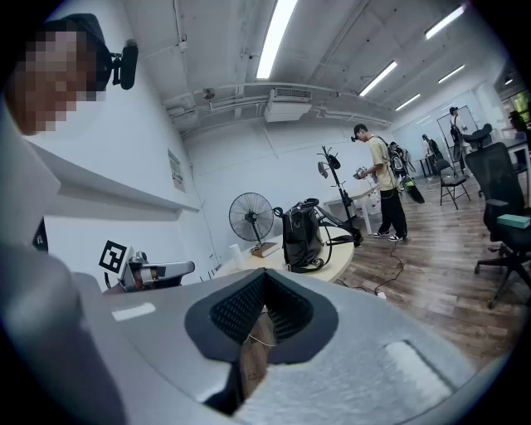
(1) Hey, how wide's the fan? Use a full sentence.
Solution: The fan has a width of 0.76 m.
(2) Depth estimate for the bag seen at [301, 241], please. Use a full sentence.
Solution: The bag seen at [301, 241] sits 0.55 m from the camera.
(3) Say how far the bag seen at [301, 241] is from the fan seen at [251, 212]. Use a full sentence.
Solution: The segment joining the bag seen at [301, 241] and the fan seen at [251, 212] has a length of 1.50 m.
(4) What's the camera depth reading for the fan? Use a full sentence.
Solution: Looking through the camera, the fan is about 2.00 m away.
